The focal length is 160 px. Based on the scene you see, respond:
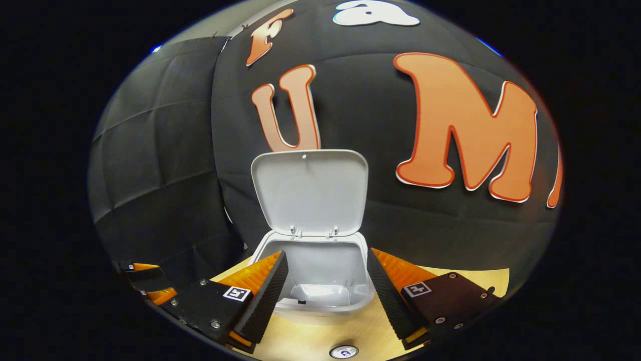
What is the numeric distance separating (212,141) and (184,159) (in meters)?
0.21

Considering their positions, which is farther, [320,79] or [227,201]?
[227,201]

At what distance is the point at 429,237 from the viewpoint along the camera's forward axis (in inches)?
12.64

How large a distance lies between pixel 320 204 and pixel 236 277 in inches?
7.71

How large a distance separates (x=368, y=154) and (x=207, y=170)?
1.957 ft

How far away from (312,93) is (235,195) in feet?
1.59

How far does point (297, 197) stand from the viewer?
26.9 centimetres

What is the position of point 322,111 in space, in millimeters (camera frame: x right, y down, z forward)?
(4, -188, 325)

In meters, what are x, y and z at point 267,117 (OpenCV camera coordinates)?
(-0.140, -0.203, 0.368)

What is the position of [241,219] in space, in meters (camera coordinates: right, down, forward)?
(-0.349, 0.169, 0.630)

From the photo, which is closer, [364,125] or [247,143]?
[364,125]

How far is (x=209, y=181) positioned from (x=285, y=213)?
1.678ft

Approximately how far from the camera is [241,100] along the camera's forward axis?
1.160 ft

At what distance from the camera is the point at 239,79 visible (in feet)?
1.04

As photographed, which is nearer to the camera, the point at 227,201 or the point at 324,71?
the point at 324,71

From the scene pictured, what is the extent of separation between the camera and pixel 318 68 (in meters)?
0.27

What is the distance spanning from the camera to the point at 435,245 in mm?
318

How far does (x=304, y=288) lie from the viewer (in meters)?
0.40

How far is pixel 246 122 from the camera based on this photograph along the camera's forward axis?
0.39 metres

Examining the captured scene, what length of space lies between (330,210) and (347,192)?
48mm

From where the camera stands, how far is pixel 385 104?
9.88 inches

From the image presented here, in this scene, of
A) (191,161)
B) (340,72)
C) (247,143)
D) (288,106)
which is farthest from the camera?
(191,161)

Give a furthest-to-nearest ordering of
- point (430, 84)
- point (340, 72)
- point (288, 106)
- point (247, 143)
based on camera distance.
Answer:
1. point (247, 143)
2. point (288, 106)
3. point (340, 72)
4. point (430, 84)
